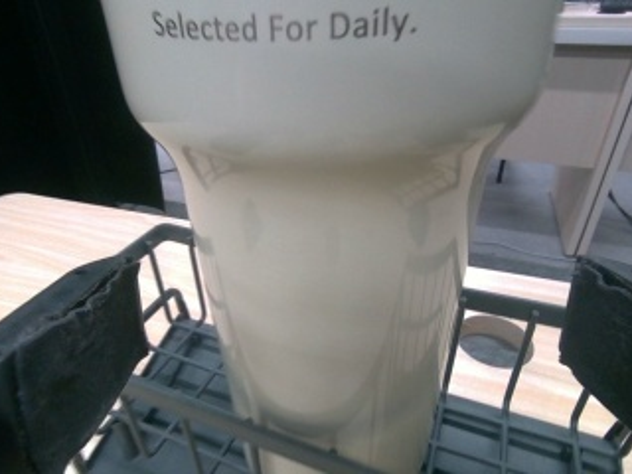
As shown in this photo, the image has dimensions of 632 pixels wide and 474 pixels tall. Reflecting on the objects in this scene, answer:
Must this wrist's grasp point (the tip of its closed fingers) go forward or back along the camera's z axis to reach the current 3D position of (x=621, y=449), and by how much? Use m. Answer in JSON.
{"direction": "forward", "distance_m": 0.069}

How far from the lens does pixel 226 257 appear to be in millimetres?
100

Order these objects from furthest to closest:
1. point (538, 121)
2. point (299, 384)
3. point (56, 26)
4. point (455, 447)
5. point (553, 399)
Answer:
point (538, 121) → point (56, 26) → point (553, 399) → point (455, 447) → point (299, 384)

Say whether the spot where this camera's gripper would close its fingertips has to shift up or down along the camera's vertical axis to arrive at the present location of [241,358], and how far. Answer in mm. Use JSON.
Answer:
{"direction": "down", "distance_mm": 27}

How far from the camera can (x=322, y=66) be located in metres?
0.06

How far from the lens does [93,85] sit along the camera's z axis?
1.11m

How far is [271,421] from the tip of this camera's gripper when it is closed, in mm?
55

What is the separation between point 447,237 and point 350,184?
3.1 centimetres

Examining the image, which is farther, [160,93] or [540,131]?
[540,131]

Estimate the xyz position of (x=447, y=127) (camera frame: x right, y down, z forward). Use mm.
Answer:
(22, -19, 73)

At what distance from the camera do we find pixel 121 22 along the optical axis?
7.5 cm

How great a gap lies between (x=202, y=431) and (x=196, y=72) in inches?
7.52

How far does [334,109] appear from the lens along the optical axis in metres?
0.07

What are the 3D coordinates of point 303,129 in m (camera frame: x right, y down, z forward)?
(-0.002, -0.017, 0.069)

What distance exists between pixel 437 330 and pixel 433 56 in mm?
75

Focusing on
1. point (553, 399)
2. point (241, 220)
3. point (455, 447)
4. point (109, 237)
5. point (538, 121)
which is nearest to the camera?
point (241, 220)

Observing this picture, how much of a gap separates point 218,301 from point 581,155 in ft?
5.13

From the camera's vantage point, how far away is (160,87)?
0.249 feet

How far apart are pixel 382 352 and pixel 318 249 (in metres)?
0.04

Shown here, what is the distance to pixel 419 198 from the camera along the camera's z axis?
0.280 feet

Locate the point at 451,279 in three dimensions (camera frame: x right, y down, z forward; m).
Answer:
(0.034, 0.011, 0.109)

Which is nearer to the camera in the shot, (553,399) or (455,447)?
(455,447)

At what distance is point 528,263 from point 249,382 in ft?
5.30

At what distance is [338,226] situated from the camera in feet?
0.28

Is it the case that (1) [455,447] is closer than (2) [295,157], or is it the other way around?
(2) [295,157]

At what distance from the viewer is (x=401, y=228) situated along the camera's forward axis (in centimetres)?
8.8

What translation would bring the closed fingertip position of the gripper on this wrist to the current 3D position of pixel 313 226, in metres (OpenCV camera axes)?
(-0.008, -0.009, -0.028)
